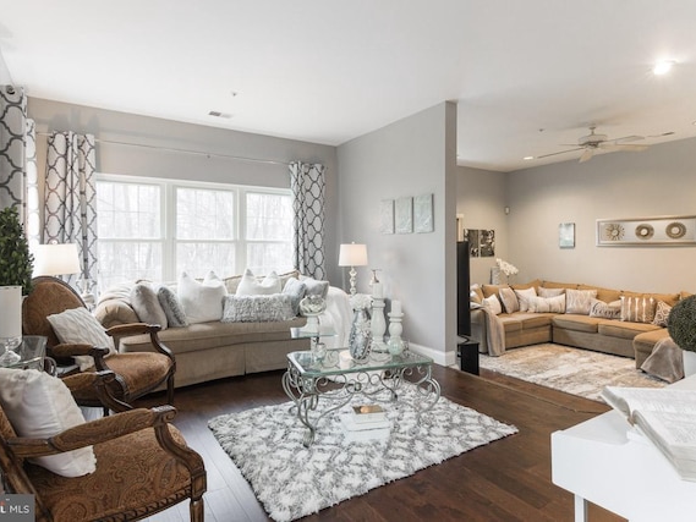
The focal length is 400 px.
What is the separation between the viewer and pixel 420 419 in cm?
273

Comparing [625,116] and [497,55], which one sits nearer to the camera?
[497,55]

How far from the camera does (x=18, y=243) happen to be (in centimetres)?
210

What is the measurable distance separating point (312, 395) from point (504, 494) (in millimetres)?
1154

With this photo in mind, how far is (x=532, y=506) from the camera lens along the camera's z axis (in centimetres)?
187

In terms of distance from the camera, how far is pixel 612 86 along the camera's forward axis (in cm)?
374

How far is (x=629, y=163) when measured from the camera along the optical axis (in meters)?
5.94

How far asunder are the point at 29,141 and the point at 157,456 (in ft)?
12.6

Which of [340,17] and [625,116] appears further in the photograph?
[625,116]

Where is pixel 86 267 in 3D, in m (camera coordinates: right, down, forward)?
(-2.73, 0.06, 4.12)

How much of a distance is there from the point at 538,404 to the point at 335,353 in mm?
1759

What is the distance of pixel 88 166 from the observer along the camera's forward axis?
13.5 feet

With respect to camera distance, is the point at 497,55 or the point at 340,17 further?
the point at 497,55

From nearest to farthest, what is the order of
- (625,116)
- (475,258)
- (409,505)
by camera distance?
(409,505) → (625,116) → (475,258)

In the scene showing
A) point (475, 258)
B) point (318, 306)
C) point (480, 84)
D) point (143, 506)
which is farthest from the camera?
point (475, 258)

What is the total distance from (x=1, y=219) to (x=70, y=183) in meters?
2.33

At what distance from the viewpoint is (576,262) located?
21.6 ft

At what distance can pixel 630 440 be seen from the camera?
63cm

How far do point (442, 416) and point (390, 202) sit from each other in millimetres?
2702

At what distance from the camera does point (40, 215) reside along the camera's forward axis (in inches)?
156

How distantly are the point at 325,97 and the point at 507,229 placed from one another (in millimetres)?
4993

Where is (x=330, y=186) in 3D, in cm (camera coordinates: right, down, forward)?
(-25, -109, 584)

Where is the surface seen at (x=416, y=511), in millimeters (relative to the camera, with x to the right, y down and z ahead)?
(313, 1149, 1835)
